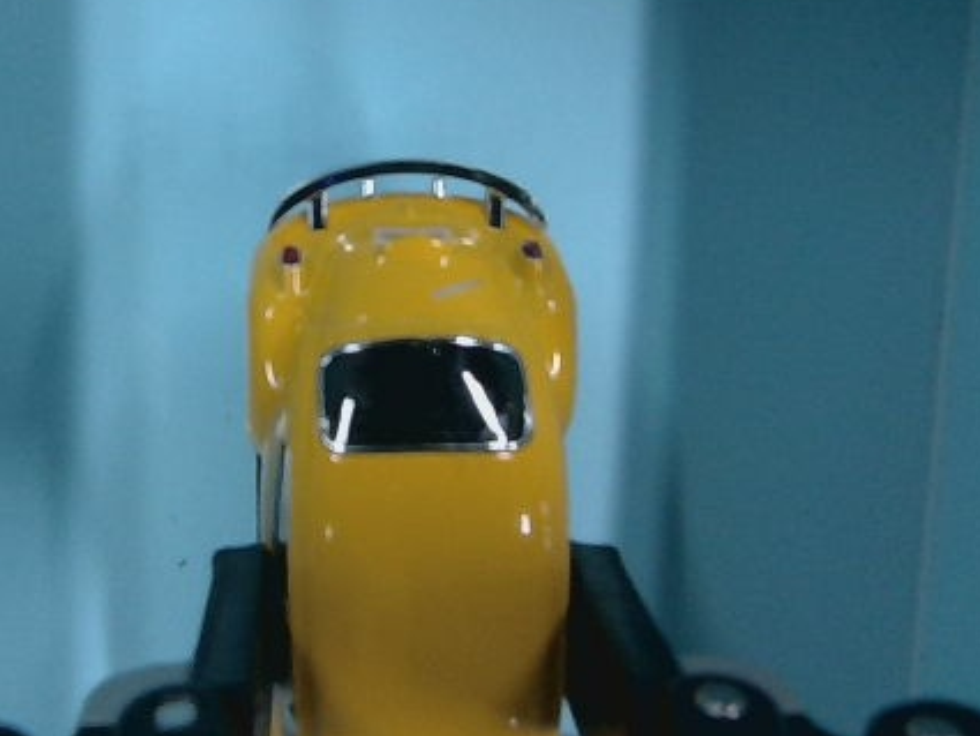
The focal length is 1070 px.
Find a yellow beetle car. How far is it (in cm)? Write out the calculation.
Position in the image: (413, 303)
Opposite edges: (261, 469), (563, 469)
Span in pixels = 563 - 261 = 302 px
Actual span ≈ 4.1 cm
Depth = focal length × actual span / span in pixels = 1070 × 4.1 / 302 = 14.5 cm
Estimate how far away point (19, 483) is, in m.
0.19
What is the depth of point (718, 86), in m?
0.20
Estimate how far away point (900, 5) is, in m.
0.20
